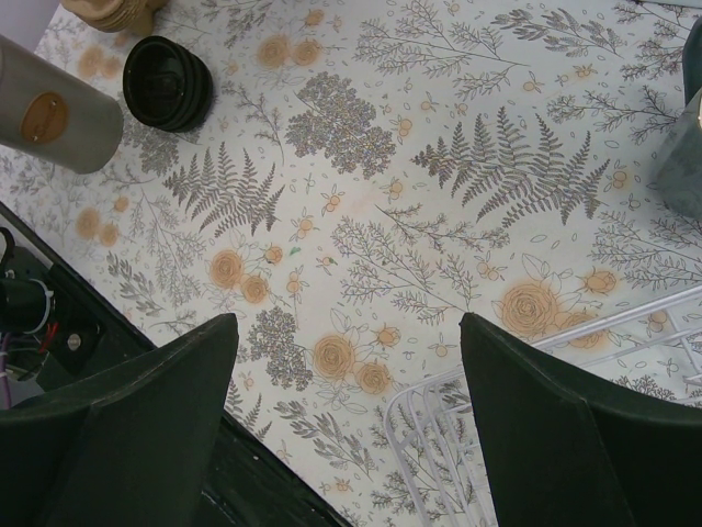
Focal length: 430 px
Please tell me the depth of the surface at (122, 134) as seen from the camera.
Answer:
Approx. 52.3 centimeters.
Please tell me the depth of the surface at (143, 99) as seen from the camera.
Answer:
Approx. 46.5 centimeters.
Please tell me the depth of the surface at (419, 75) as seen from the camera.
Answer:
Approx. 39.9 centimeters.
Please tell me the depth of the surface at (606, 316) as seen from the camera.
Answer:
Approx. 32.2 centimeters.
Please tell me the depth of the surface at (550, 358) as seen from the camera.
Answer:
Approx. 10.2 centimeters.
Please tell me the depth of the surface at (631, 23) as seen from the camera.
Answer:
Approx. 34.3 centimeters.
